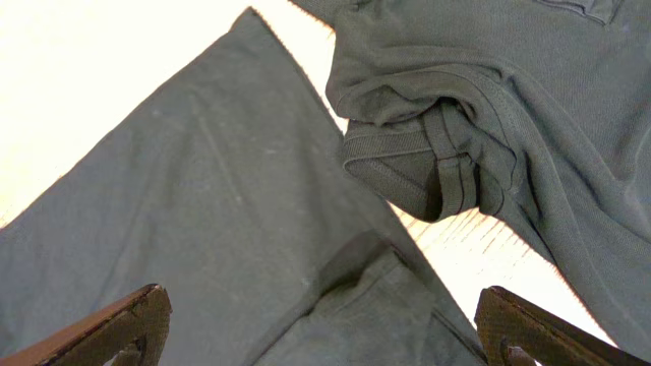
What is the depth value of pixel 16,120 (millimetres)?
Maybe 279 millimetres.
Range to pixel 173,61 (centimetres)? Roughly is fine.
About 26 centimetres from the camera.
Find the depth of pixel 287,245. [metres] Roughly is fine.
Its depth is about 0.25 metres.
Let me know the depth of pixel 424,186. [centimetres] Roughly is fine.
23 centimetres, roughly.
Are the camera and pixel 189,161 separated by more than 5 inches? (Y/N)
Y.
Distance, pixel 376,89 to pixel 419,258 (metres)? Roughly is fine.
That's roughly 0.12 metres.
